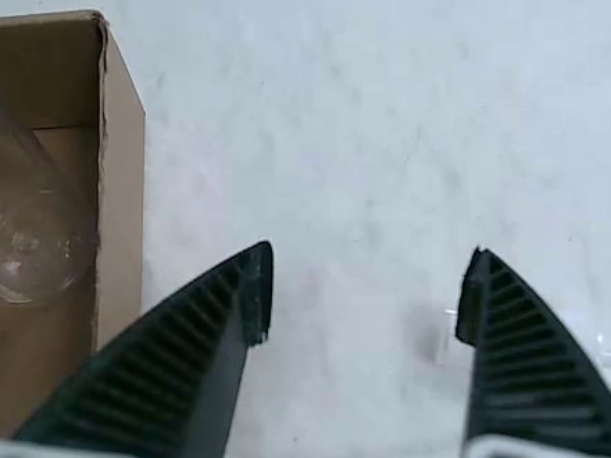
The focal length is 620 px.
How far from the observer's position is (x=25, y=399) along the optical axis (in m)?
0.194

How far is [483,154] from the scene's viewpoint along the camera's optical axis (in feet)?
0.729

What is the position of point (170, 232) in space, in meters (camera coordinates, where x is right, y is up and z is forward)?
(-0.046, -0.001, 0.212)

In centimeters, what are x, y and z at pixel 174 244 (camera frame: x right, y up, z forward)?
(-4.4, -0.5, 21.0)

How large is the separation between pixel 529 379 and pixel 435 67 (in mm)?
164

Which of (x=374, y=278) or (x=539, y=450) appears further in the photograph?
(x=374, y=278)

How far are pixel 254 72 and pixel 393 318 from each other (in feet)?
0.358

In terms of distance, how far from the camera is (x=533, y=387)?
0.099 metres

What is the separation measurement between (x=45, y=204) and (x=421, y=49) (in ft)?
0.495

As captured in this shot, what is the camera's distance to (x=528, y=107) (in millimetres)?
230

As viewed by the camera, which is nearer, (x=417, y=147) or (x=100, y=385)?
(x=100, y=385)

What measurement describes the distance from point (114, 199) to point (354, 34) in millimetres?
126

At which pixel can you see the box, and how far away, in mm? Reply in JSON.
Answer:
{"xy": [111, 163], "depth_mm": 170}

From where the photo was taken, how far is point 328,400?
18.8 centimetres

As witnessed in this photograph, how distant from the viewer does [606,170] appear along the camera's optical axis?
21.8cm

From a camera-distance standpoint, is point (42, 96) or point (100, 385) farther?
point (42, 96)

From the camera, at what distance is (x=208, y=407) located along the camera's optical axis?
0.100 metres

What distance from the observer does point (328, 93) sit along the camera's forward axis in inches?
9.26
